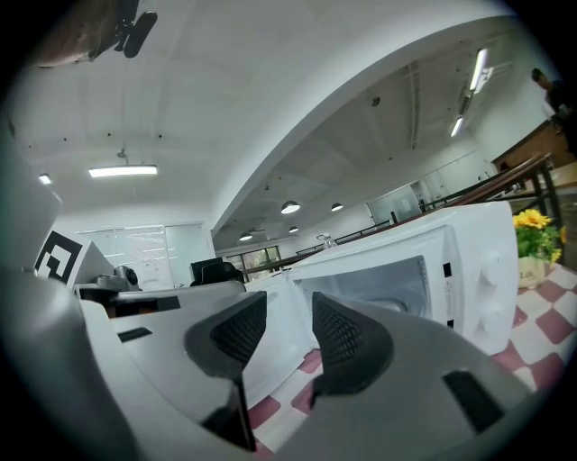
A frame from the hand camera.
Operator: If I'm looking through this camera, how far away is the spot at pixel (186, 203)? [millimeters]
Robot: 2780
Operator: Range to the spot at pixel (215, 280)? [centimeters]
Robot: 102.2
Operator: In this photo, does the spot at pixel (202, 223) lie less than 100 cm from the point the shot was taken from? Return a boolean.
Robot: false
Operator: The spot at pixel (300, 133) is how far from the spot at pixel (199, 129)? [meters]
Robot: 2.186
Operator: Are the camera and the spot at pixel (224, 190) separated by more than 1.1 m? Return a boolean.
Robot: true
